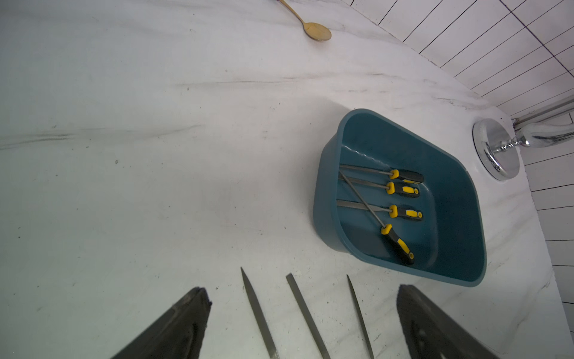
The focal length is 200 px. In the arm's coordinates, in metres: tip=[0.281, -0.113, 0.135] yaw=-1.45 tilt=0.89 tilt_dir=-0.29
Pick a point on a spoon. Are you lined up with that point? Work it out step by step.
Spoon: at (315, 30)
Where the gripper would land if lowered straight down: (242, 272)
Offset right in the picture ≈ 0.090 m
Offset up in the picture ≈ 0.343 m
Picture right, in the arm's axes = (cos(yaw), sin(yaw)) = (cos(-1.45), sin(-1.45)) = (0.121, -0.993)
Picture up, in the arm's axes = (-sin(yaw), cos(yaw)) = (0.993, 0.121)
Move = offset right × picture right + offset up × picture up = 0.090 × (0.121, -0.993) + 0.343 × (0.993, 0.121) = (0.351, -0.048) m
New position = tip + move = (0.281, -0.113) + (0.351, -0.048) = (0.632, -0.161) m
Distance to move = √(0.351² + (-0.048)²) = 0.354 m
Lined up (within 0.02 m)? 0.354 ≥ 0.02, so no
